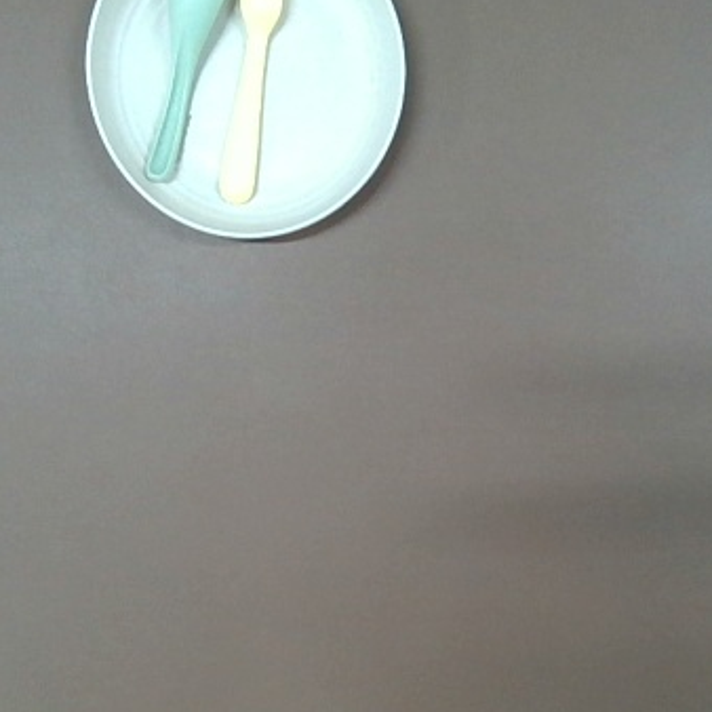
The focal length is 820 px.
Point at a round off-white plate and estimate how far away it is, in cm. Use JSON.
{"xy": [338, 51], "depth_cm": 52.1}
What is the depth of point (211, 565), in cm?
59.0
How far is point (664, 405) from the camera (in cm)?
56.8
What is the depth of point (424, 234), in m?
0.546
